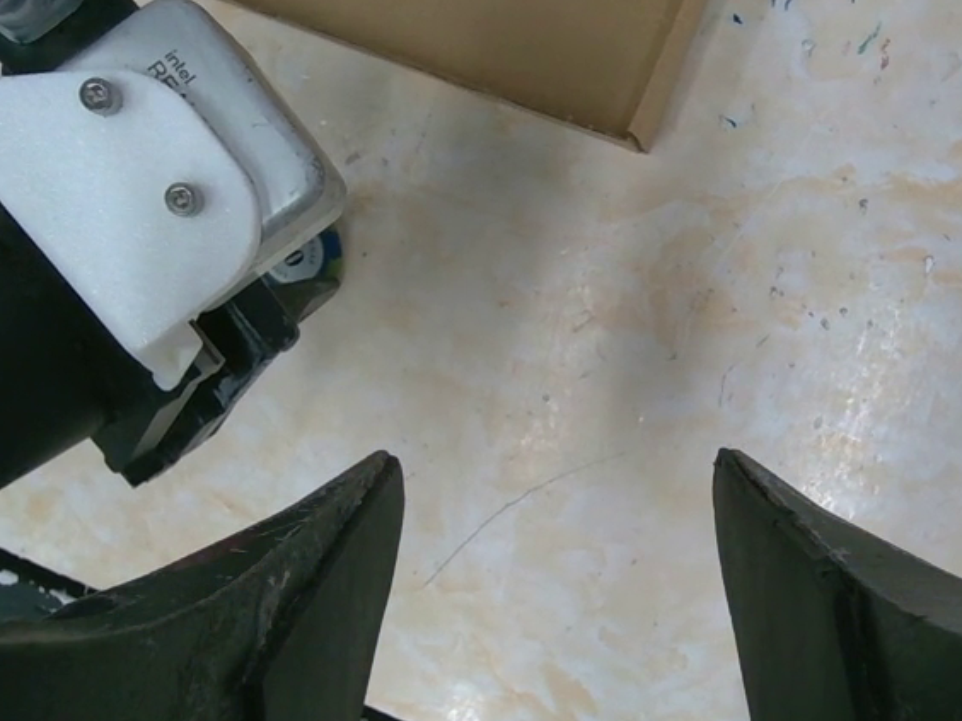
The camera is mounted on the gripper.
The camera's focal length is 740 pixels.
Question: What's the approach-axis offset to the box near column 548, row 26 from the fingertips? Measure in inches. Round it.
Answer: approximately 7 inches

